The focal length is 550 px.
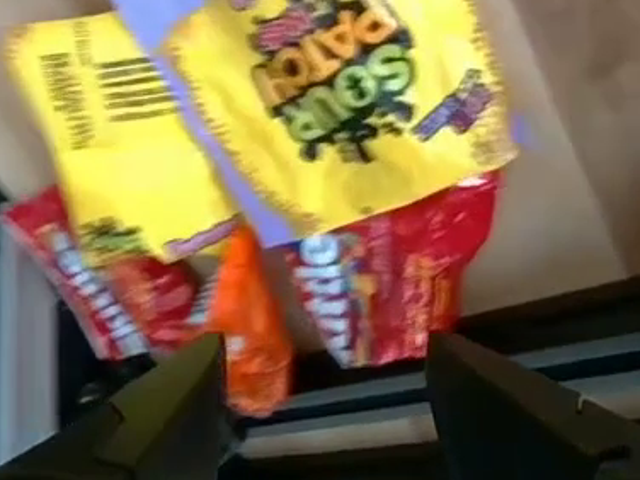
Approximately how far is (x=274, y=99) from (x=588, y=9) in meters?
0.07

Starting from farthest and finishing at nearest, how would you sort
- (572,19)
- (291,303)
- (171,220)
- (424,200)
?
1. (291,303)
2. (171,220)
3. (424,200)
4. (572,19)

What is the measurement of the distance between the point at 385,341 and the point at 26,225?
0.464 feet

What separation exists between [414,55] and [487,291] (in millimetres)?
75

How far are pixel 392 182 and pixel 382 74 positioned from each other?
2.6 centimetres

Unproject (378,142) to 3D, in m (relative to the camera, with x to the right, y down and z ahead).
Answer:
(0.013, -0.023, 0.130)

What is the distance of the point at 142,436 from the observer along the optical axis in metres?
0.06

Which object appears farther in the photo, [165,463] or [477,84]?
[477,84]

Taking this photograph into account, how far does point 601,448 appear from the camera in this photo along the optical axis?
0.206ft

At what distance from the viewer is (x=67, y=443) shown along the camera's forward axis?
0.197 feet

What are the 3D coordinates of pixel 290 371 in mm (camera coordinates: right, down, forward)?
(-11, 47, 194)

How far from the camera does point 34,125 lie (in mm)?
178

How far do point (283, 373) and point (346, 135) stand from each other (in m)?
0.09

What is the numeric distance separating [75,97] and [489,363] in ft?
0.40

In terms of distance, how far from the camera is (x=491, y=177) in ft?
0.46

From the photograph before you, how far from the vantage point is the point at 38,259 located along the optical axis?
0.21 meters

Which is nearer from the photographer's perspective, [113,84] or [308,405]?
[113,84]

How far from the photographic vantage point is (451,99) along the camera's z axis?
0.405 feet

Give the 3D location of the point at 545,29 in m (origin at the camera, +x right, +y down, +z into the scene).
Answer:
(0.047, -0.044, 0.120)

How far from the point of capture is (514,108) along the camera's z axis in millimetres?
132

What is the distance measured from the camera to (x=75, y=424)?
0.07 metres

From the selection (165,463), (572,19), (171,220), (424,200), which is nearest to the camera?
(165,463)
